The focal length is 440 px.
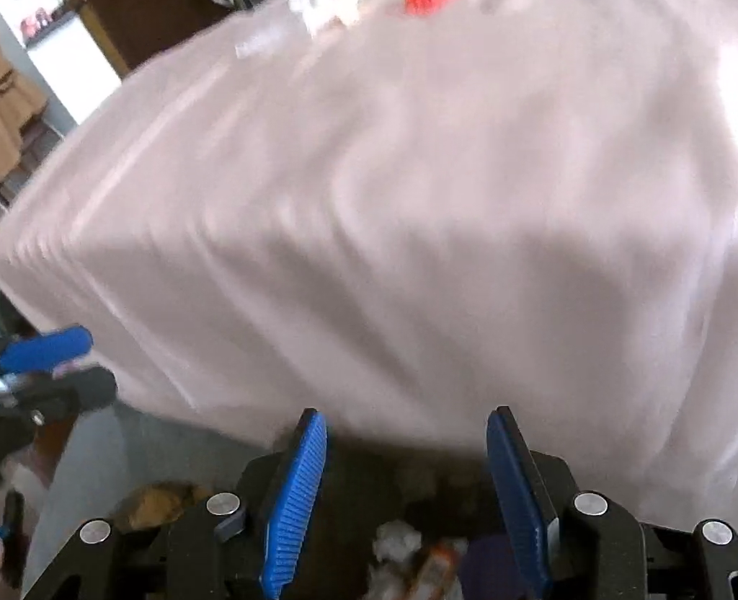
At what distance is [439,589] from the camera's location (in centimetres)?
34.0

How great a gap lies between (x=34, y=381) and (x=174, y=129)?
240 mm

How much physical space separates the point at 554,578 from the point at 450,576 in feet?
1.170

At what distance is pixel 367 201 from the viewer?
0.512 feet

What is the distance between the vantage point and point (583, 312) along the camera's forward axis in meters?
0.138

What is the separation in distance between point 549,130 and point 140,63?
7.242 feet

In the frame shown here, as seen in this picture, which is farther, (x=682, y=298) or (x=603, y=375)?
(x=603, y=375)

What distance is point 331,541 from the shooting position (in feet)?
1.344

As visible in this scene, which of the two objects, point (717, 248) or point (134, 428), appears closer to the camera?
point (717, 248)

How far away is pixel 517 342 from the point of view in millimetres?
164

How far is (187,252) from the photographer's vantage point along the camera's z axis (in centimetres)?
21.0

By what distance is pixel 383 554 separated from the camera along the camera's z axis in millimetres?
380

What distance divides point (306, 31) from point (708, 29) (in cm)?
32.1

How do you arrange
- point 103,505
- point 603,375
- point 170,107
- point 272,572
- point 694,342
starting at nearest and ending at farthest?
point 272,572 → point 694,342 → point 603,375 → point 170,107 → point 103,505

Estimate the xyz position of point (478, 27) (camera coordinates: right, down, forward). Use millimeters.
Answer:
(64, -167, 228)

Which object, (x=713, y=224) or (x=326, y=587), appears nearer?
(x=713, y=224)

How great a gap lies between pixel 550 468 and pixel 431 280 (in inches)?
3.39

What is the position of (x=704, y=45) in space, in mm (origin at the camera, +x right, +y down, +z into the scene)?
(165, -131, 147)

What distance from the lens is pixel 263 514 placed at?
0.250 feet

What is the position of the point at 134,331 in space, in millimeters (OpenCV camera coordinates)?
(-188, 24, 319)

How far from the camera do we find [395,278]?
16.4 centimetres

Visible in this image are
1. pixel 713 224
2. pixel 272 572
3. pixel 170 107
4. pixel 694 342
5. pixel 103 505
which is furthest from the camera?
pixel 103 505

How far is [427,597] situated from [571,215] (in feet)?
1.207
